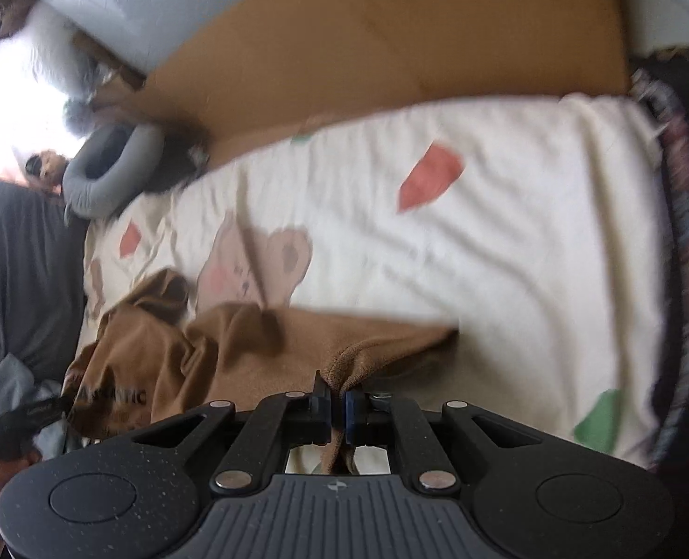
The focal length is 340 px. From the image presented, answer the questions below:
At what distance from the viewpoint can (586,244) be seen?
19.6 centimetres

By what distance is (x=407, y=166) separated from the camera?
1.075ft

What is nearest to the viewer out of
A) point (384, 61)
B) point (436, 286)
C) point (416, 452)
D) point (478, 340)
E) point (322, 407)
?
point (416, 452)

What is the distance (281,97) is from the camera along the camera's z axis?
487mm

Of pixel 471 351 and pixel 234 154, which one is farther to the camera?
pixel 234 154

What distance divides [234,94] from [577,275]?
568 mm

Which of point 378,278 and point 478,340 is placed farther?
point 378,278

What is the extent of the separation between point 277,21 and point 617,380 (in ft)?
1.574

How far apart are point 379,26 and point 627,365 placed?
14.12 inches

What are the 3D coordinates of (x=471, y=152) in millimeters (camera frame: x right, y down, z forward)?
(115, -116, 289)

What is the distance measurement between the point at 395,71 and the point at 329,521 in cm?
41.1

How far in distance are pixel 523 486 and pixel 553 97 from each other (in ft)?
1.133

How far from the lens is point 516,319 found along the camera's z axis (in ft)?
0.711

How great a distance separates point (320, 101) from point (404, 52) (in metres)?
0.179

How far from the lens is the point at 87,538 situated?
2.9cm

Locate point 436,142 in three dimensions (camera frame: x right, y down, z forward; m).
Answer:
(0.090, -0.134, 0.318)

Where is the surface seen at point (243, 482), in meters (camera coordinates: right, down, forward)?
(-0.017, 0.034, 0.050)

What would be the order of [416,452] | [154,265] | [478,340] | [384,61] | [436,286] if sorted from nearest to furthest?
[416,452]
[478,340]
[436,286]
[384,61]
[154,265]

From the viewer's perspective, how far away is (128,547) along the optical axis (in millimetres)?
30

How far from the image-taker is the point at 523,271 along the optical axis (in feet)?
0.740

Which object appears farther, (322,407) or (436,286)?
(436,286)

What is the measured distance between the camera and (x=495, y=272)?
9.40 inches

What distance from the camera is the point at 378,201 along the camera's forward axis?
12.97 inches
